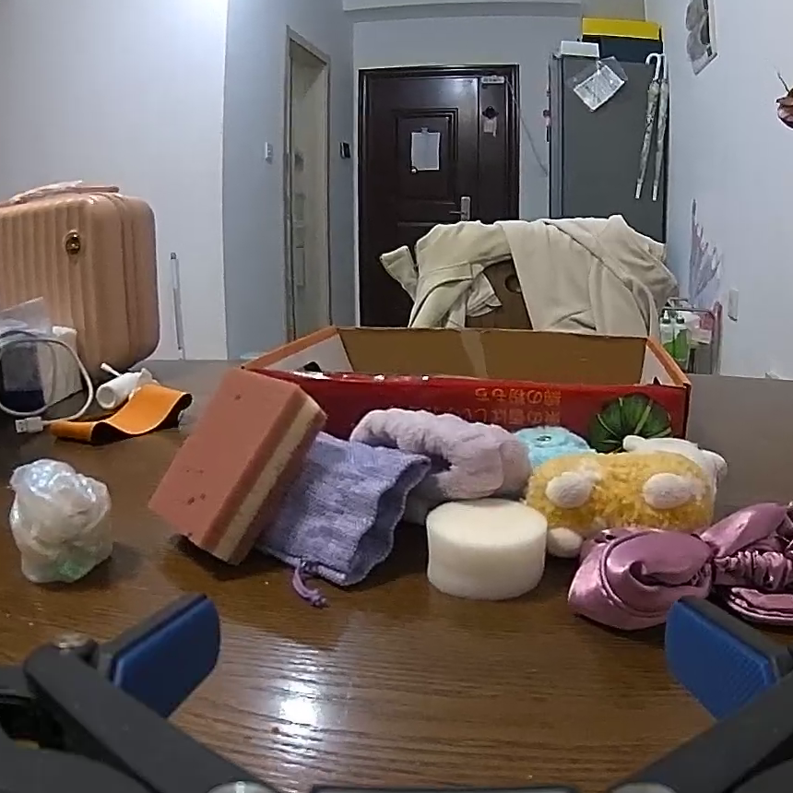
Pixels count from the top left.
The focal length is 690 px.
Prompt: In the photo, does the purple cloth pouch lie right or left of the yellow plush toy?
Response: Left

Prompt: Against the brown sponge, is the pink satin scrunchie positioned right or left in this shot?
Response: Right

Prompt: Work out the camera-relative left/right, up/down and forward/back move that takes the white foam puck at x=485, y=549 to the spot where the pink satin scrunchie at x=702, y=572 is. [m]
Response: 0.096 meters to the right, 0.009 meters down and 0.027 meters back

Prompt: Where the lilac headband at x=443, y=447 currently is, that's where the white foam puck at x=485, y=549 should go; what's the move in the camera's left/right, up/down and forward/back directions? [m]
Response: 0.019 meters to the left, 0.047 meters up and 0.042 meters forward

Prompt: Can you confirm whether the brown sponge is narrower than 0.042 meters?
Response: No

